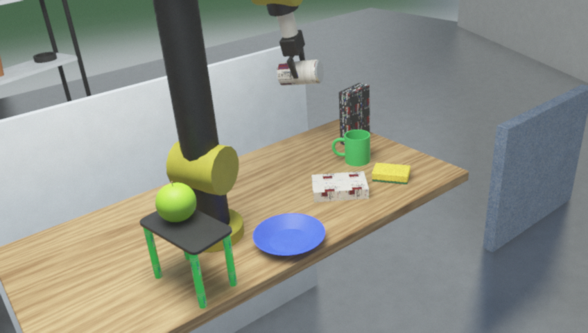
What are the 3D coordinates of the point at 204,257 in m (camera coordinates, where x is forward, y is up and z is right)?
(1.168, -0.198, -0.195)

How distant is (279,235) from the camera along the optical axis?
47.81 inches

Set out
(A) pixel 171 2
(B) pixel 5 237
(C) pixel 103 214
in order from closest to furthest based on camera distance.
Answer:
1. (A) pixel 171 2
2. (C) pixel 103 214
3. (B) pixel 5 237

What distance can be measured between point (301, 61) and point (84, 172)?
2.273ft

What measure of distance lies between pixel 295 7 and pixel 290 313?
1294 mm

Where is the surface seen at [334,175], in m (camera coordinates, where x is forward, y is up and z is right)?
(1.392, -0.024, 0.106)

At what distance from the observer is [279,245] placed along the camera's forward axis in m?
1.181

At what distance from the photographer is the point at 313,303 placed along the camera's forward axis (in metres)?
2.229

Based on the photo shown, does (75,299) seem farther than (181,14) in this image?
Yes

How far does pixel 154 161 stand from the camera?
1.644 m

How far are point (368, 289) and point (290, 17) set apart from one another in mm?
1312

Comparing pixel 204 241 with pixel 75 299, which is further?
pixel 75 299

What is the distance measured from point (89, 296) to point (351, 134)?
0.809 meters

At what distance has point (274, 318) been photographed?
2.169 metres

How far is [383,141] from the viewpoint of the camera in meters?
1.622

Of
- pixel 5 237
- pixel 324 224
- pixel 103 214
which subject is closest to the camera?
pixel 324 224

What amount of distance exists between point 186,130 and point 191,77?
11.2 centimetres

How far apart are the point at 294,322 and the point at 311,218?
3.400 ft

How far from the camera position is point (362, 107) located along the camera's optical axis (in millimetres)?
1592

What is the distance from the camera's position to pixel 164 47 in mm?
1007

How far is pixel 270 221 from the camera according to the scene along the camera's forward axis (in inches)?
48.76

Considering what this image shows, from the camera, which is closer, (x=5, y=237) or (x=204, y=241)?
(x=204, y=241)

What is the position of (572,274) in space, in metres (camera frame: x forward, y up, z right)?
(2.278, -0.460, 1.188)
